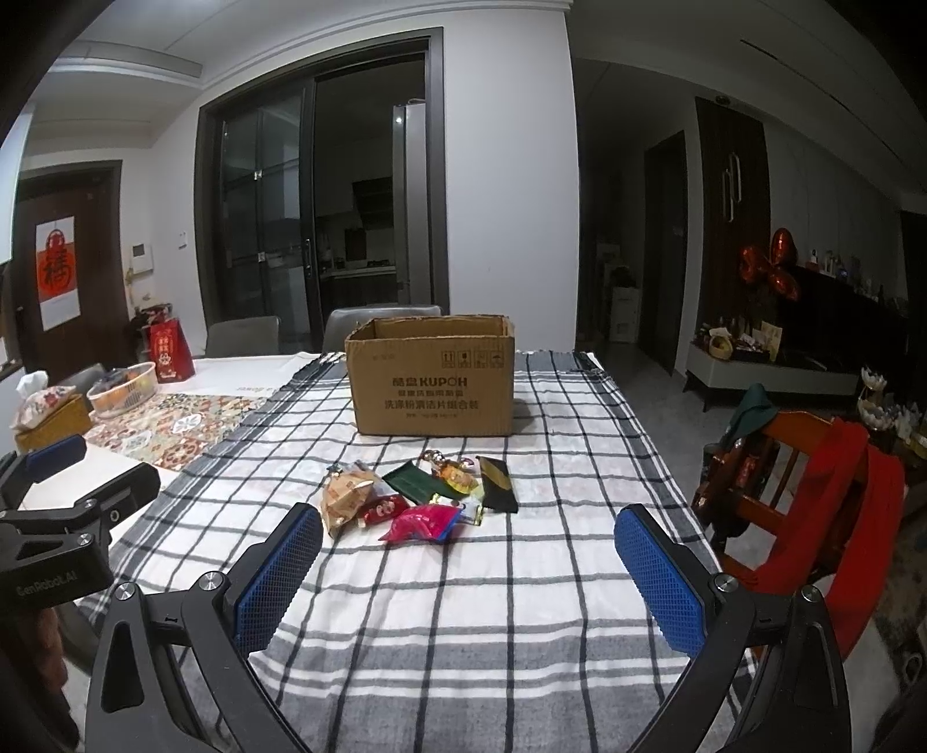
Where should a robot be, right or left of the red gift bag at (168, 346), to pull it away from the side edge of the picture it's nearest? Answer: right
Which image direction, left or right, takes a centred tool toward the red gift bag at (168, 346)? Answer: left
